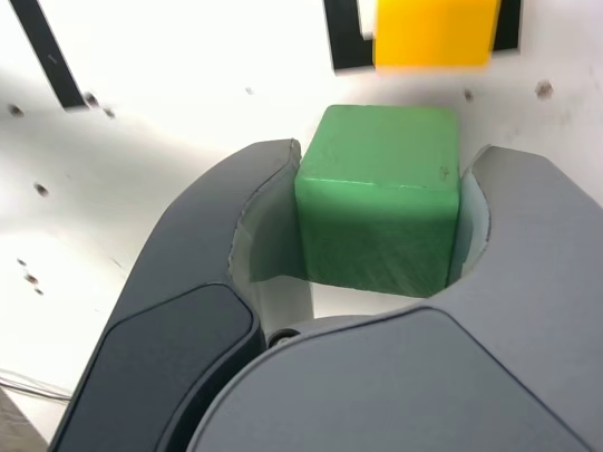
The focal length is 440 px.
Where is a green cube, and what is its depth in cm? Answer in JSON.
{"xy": [377, 196], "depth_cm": 10.3}
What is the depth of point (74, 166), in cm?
32.3
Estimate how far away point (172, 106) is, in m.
0.280
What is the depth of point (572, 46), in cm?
21.8
